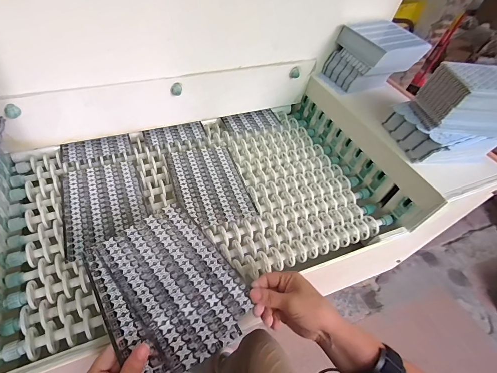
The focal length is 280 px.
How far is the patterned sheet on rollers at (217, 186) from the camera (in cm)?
57.4
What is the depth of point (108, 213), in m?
0.516
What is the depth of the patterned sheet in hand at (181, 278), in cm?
38.9
